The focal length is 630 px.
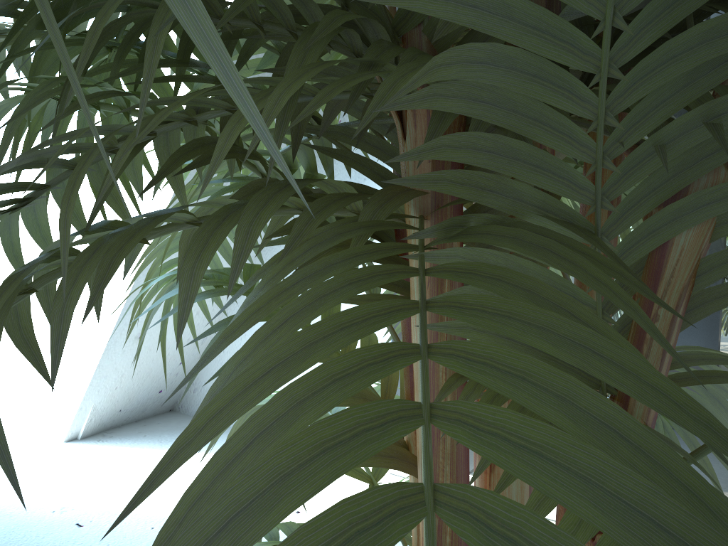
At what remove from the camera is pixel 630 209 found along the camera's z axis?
0.25m

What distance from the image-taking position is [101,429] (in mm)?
2200

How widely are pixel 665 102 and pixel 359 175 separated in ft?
5.44

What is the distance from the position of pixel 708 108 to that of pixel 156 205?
1661mm

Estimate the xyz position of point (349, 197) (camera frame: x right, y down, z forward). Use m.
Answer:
(-0.01, -0.03, 0.29)

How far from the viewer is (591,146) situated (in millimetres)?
229

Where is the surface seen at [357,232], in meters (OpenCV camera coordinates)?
(0.00, -0.02, 0.26)

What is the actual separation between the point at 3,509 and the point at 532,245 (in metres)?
1.83

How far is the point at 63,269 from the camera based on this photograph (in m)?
0.24

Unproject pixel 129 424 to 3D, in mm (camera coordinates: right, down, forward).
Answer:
(-854, 551, 2291)

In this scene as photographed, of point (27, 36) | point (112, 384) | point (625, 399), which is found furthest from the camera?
point (112, 384)

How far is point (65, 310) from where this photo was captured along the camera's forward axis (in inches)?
9.9

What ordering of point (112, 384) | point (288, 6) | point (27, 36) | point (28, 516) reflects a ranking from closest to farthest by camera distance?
1. point (288, 6)
2. point (27, 36)
3. point (28, 516)
4. point (112, 384)

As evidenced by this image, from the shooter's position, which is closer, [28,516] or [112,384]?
[28,516]

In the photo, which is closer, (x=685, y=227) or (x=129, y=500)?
(x=685, y=227)

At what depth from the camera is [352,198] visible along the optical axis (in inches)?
11.4

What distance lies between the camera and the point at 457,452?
0.32m

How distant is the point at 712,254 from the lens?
0.84 ft

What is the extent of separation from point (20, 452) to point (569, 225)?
7.21 ft

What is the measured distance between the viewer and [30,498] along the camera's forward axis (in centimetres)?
169

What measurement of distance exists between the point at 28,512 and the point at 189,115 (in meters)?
1.68

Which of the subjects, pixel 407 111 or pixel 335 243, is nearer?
pixel 335 243

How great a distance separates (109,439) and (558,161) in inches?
86.7
